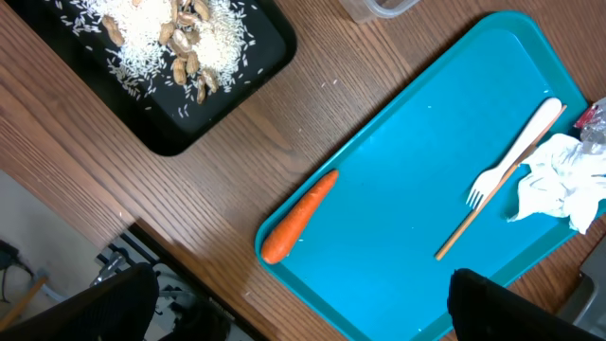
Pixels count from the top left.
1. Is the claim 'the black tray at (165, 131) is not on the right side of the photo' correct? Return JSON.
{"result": "yes"}
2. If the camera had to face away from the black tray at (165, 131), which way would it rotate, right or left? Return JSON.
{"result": "right"}
